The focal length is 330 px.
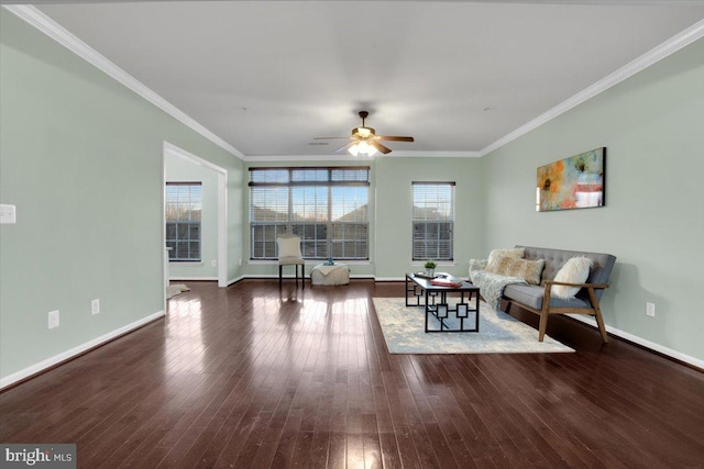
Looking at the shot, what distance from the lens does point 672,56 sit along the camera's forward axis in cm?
289

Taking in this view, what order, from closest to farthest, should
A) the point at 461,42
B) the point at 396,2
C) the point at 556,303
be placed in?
the point at 396,2
the point at 461,42
the point at 556,303

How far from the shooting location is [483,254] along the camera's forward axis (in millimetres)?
6984

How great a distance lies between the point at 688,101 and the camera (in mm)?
2779

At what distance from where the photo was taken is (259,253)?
7430mm

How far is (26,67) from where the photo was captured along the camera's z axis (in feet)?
8.07

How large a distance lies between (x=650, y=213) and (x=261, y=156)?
6498 millimetres

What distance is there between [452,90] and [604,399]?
3.27 meters

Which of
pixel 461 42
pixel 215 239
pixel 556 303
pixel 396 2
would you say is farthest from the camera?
pixel 215 239

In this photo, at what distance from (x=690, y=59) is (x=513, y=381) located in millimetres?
3040

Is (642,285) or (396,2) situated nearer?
(396,2)

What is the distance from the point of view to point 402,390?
2.33 meters

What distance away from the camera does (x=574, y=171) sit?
409 centimetres

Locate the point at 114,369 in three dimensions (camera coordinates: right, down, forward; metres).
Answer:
(-1.92, 1.10, 2.68)

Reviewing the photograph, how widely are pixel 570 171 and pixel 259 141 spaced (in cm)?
495

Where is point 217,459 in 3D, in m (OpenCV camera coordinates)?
(-0.67, 1.12, 1.64)

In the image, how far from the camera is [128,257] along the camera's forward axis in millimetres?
3600

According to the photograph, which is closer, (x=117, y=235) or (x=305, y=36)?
(x=305, y=36)

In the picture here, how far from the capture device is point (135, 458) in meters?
1.64

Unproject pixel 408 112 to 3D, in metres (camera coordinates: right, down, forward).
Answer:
(0.78, -1.69, 4.56)

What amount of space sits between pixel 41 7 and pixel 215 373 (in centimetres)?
304

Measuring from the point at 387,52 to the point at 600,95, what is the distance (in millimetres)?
2566
